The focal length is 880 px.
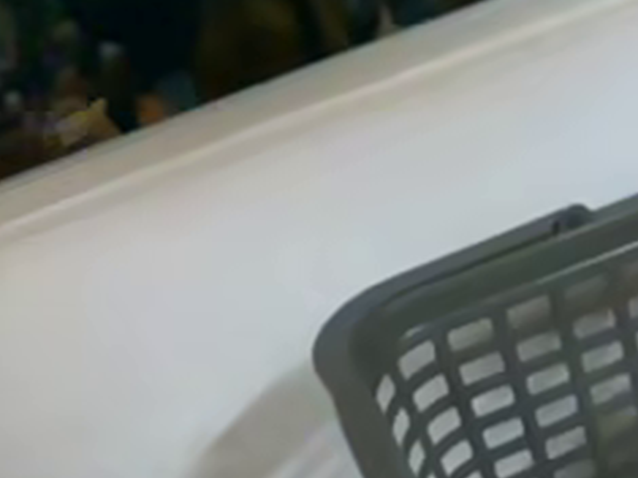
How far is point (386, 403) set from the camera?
48.6cm

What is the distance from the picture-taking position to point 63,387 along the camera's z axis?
0.587 metres

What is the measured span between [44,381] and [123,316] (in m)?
0.071

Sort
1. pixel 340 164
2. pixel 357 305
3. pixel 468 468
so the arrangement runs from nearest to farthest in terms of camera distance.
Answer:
pixel 357 305, pixel 468 468, pixel 340 164

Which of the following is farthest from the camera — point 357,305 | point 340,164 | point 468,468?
point 340,164

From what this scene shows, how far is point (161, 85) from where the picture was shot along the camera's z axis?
0.587 meters

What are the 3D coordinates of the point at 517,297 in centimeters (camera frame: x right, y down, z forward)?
(11.3, 3.4, 51.4)

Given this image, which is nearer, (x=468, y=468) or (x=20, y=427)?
(x=468, y=468)

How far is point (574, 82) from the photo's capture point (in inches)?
23.14

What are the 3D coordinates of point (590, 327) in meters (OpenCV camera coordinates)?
(0.161, 0.053, 0.535)

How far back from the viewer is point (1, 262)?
555mm

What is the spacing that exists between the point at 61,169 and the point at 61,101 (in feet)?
0.159

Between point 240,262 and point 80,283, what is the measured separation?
0.347 feet

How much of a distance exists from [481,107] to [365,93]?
0.078 m

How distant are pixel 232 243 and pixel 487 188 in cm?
17.4

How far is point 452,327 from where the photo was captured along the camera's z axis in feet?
1.669

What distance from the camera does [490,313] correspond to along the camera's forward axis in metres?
0.513

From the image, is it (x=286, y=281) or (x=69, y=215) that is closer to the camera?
(x=69, y=215)

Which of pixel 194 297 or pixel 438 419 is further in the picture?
pixel 194 297

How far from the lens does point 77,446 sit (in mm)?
602

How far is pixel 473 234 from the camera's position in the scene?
608mm

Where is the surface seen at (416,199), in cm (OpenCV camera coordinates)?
(6.4, -2.6, 59.2)

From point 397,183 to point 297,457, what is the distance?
21.2cm
